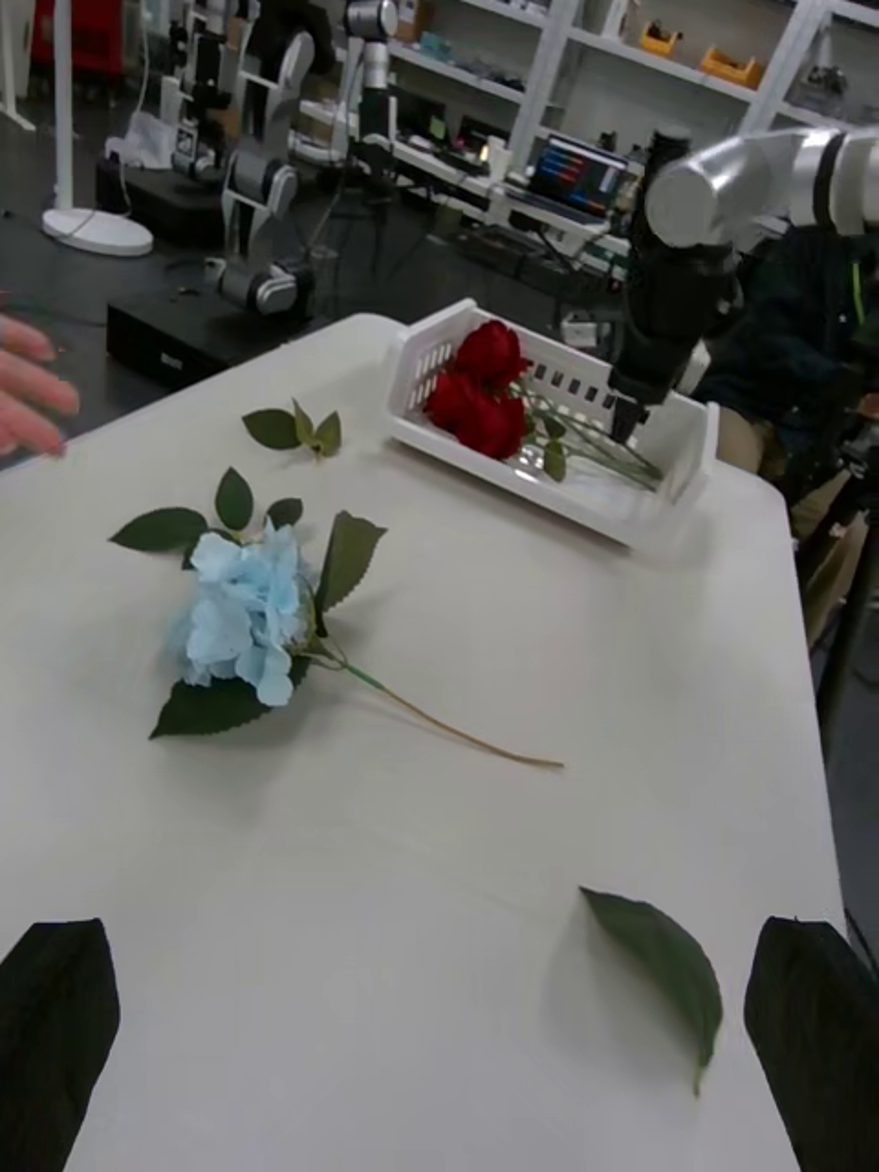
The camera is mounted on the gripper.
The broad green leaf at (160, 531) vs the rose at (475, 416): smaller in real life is the broad green leaf.
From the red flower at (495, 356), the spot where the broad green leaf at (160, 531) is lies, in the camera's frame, 0.293m left, 0.236m down and 0.296m back.
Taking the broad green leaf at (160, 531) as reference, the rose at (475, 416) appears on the right side in the photo.
